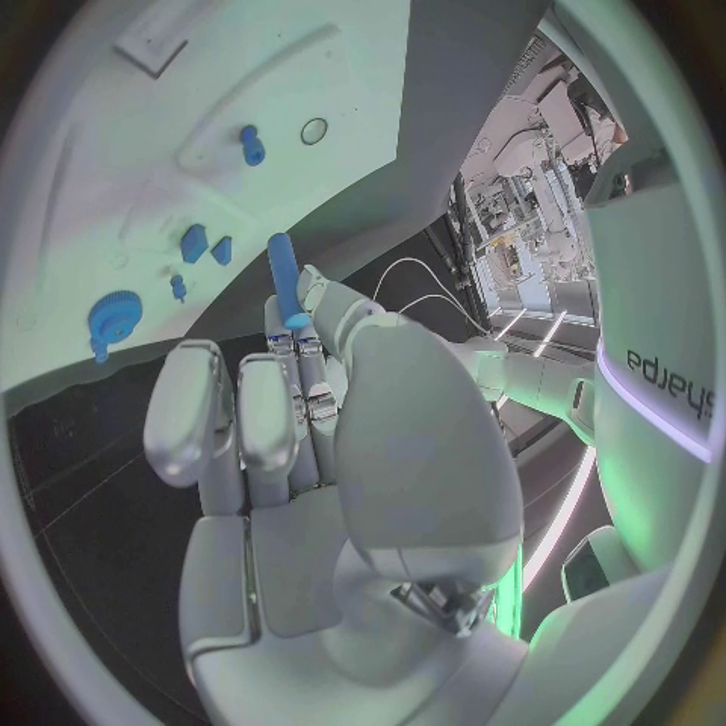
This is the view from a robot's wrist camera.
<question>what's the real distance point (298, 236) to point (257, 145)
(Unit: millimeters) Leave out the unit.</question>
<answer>185</answer>
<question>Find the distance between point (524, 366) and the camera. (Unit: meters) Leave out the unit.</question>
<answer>0.330</answer>
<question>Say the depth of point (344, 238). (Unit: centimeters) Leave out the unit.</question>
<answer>36.9</answer>
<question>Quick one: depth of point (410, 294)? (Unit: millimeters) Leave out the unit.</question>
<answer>645</answer>
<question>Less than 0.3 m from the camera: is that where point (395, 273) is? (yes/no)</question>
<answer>no</answer>
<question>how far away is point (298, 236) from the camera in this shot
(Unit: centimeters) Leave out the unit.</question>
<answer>26.6</answer>
